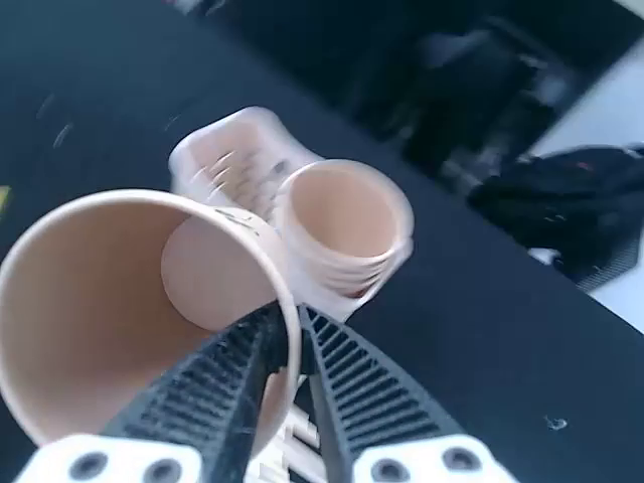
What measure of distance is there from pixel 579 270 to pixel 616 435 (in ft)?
2.365

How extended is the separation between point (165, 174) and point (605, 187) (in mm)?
979

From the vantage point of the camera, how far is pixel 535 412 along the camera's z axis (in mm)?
416

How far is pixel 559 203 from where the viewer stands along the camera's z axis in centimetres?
107.8

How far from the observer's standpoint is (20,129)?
41.5 centimetres

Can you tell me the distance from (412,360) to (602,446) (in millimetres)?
193

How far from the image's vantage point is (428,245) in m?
0.479

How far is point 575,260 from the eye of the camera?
1.069 metres

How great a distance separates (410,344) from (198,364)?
13.46 inches

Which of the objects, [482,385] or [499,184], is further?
[499,184]

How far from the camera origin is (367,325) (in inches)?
16.32

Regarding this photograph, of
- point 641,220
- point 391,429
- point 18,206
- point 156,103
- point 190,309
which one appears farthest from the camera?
point 641,220

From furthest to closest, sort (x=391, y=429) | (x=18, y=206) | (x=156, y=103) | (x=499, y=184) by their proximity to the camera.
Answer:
(x=499, y=184) > (x=156, y=103) > (x=18, y=206) > (x=391, y=429)

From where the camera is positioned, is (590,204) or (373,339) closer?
(373,339)

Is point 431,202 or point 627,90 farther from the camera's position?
point 627,90

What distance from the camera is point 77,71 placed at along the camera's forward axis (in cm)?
46.4

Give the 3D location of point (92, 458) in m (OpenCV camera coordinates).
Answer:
(-0.036, 0.036, 0.074)

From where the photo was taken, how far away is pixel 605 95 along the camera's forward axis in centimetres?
118.1

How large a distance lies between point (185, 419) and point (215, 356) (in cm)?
1.9

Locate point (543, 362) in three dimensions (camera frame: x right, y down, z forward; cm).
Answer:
(22.0, 12.4, 44.3)

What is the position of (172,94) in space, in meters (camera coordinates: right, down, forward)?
(-0.152, -0.149, 0.486)

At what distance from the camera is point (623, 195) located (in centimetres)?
99.5
